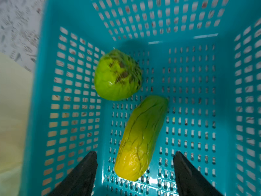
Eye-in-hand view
In this image, the basket seen at column 250, row 85 sits on the gripper's right.
To face the basket seen at column 250, row 85 head-on, the arm should shift in its camera frame up.
Ignoring sideways offset, the basket seen at column 250, row 85 is ahead of the fingertips along the gripper's pointing direction by 0.049 metres.
